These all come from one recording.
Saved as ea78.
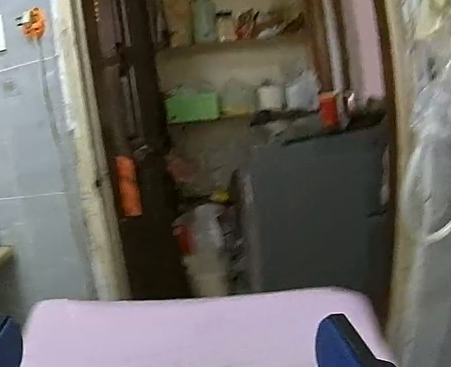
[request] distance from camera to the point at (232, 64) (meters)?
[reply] Approx. 2.06 meters.
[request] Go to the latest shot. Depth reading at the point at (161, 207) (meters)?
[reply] Approx. 1.64 meters.
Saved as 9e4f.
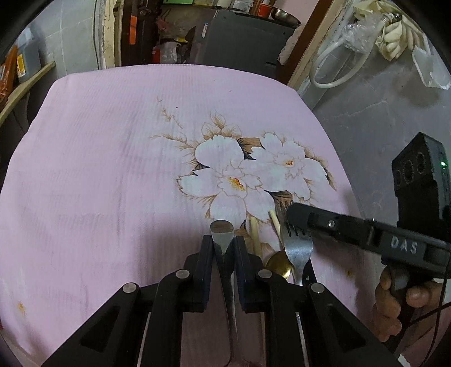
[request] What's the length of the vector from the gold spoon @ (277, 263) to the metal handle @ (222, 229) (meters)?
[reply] Approx. 0.05 meters.
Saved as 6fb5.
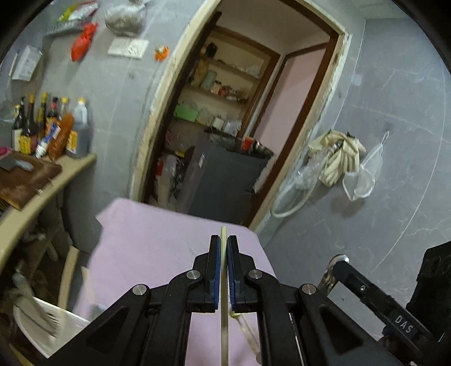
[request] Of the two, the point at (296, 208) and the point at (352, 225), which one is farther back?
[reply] The point at (296, 208).
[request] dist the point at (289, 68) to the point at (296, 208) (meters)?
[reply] Approx. 1.47 meters.
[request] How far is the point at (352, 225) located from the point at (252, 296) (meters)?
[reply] Approx. 0.71 meters.
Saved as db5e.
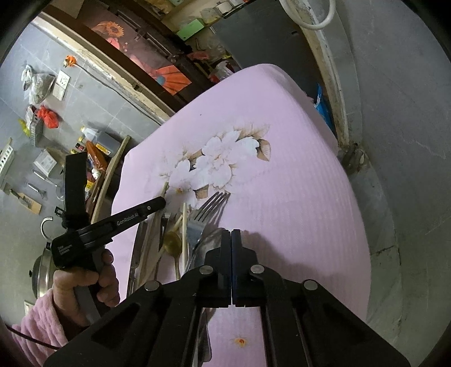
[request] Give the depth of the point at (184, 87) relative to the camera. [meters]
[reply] Approx. 1.28 meters.
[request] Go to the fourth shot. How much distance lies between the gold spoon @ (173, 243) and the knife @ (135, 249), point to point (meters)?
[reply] Approx. 0.10 meters.
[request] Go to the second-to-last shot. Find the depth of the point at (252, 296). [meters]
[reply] Approx. 0.07 meters.
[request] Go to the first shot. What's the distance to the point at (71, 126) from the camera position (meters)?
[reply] Approx. 0.81 meters.
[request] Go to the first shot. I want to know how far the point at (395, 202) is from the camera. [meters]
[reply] Approx. 0.89 meters.
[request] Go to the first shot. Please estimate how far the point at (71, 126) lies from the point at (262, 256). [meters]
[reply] Approx. 0.70 meters.
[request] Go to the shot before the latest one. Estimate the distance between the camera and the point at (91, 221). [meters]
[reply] Approx. 0.78 meters.
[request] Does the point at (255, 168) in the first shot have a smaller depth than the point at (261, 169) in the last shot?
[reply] No.
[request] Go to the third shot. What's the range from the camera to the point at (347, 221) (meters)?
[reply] Approx. 0.58 meters.
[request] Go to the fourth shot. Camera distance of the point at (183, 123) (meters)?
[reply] Approx. 0.33 meters.
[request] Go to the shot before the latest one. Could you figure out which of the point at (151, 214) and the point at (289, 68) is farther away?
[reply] The point at (289, 68).
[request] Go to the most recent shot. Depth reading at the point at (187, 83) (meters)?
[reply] Approx. 1.25 meters.
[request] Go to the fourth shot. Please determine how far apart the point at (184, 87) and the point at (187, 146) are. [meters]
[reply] Approx. 1.33 meters.
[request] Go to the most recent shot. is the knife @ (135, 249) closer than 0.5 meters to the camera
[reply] Yes.
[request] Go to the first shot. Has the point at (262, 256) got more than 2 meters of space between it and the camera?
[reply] No.
